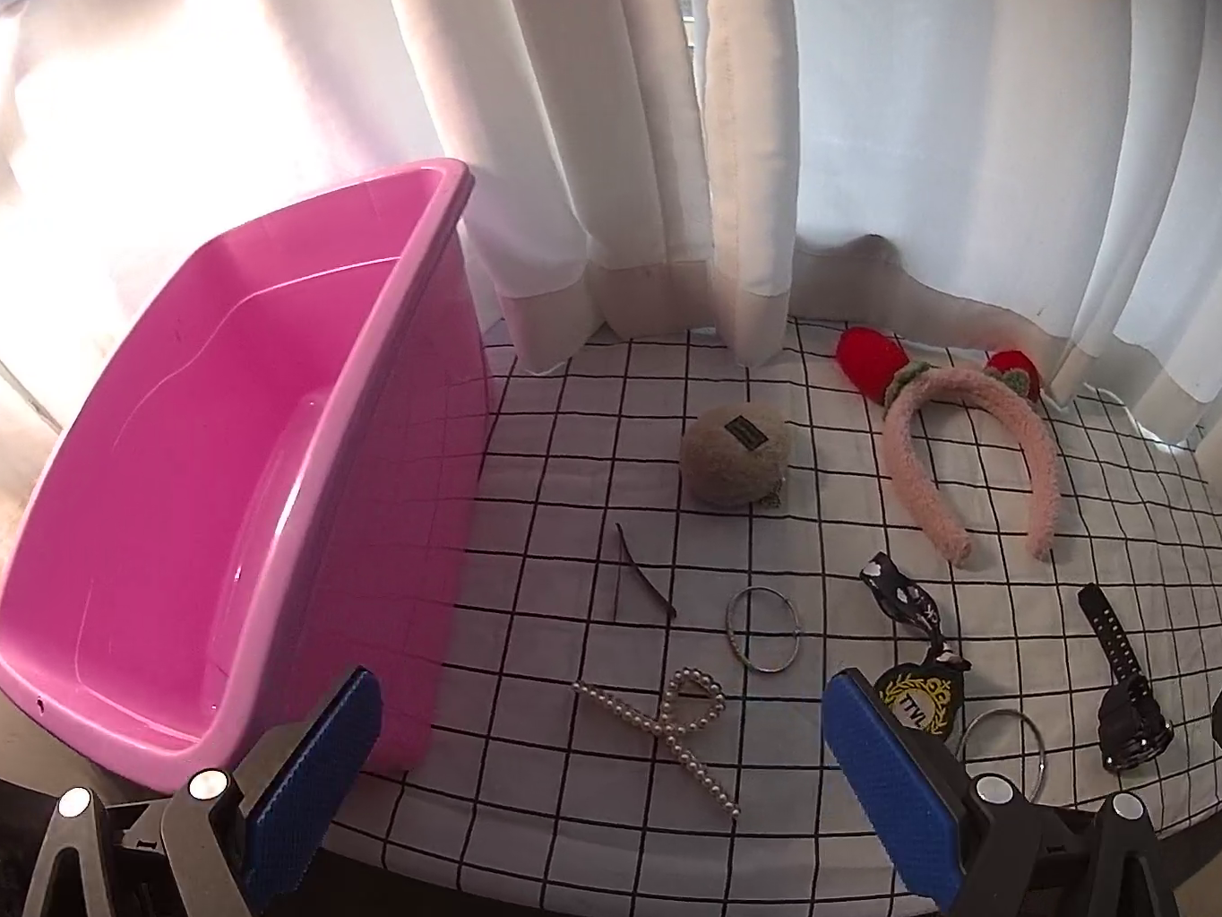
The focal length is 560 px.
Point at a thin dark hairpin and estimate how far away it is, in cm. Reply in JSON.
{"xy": [636, 577], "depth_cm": 33.0}
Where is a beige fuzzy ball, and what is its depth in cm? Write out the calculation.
Pixel: (736, 453)
Edges: (679, 457), (789, 457)
Apparent size = 789 - 679 = 110 px
True size ≈ 6.8 cm
Depth = focal length × true size / apparent size = 560 × 6.8 / 110 = 34.6 cm
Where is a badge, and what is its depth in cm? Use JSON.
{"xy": [923, 696], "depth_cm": 25.0}
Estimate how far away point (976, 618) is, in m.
0.288
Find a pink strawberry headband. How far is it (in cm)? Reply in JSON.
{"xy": [966, 444], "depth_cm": 35.1}
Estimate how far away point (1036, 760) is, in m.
0.236
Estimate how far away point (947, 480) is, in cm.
33.8
